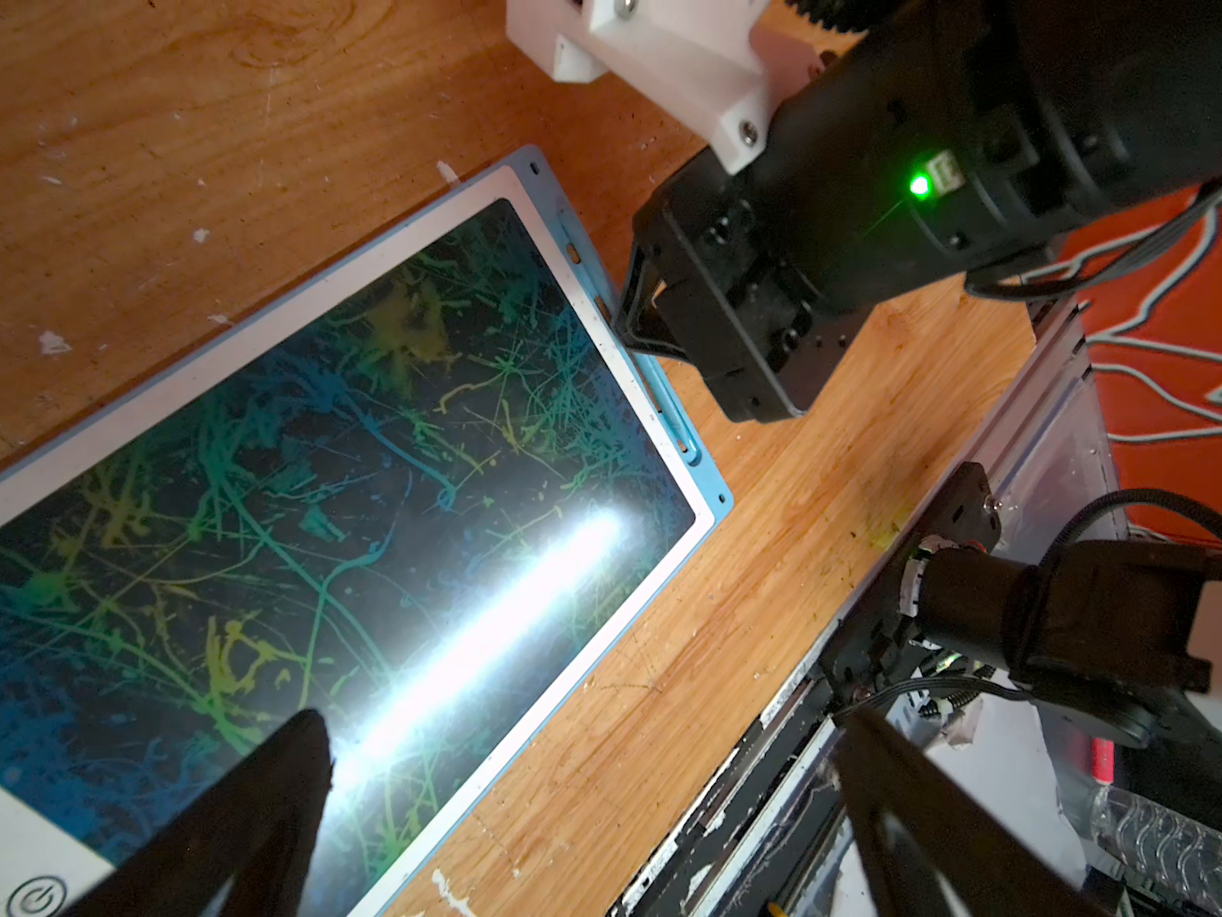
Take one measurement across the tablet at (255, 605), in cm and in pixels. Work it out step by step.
True size ≈ 19.3 cm
Edge pixels: (124, 397), (419, 866)
Apparent size = √((419 − 124)² + (866 − 397)²) = 554 px
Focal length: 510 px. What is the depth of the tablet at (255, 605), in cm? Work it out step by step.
Distance from the camera = focal length × true size ÷ apparent size = 510 × 19.3 ÷ 554 = 17.8 cm
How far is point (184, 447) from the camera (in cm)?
16.5
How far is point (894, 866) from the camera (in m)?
0.080
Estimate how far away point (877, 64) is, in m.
0.114
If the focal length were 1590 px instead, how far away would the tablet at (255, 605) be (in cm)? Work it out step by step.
Distance from the camera = focal length × true size ÷ apparent size = 1590 × 19.3 ÷ 554 = 55.4 cm
